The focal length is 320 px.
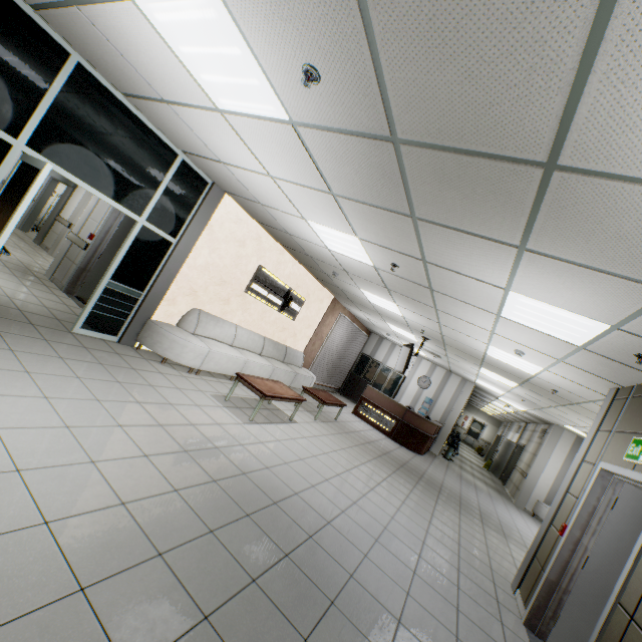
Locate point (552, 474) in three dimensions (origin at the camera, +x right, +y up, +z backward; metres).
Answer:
(8.32, -5.54, -11.55)

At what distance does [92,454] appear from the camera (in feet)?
8.83

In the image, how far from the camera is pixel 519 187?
2111 millimetres

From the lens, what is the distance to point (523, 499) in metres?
11.7

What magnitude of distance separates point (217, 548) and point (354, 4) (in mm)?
3543

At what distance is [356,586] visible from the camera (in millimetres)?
2896

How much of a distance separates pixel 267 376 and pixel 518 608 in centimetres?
604

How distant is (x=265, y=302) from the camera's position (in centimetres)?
817

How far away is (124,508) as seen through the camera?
2354 millimetres

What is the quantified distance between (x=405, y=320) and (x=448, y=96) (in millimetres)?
6915

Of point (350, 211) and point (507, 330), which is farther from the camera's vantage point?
point (507, 330)

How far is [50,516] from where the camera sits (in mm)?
1997

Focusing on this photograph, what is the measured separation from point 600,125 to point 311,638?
11.2ft

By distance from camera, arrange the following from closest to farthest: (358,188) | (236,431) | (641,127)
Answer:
(641,127) → (358,188) → (236,431)

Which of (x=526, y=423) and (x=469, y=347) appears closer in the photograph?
(x=469, y=347)

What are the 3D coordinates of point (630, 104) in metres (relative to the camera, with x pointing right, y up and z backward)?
(1.31, 0.92, -1.36)

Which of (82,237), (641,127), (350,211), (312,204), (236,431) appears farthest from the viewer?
(82,237)

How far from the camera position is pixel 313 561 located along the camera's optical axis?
2906mm

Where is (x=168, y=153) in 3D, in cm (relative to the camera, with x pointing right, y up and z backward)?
(-238, 260, -500)

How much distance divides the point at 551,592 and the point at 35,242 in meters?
14.6

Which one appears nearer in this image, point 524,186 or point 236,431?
point 524,186

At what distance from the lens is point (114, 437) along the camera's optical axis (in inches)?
121

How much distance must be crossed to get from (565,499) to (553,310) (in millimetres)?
2956
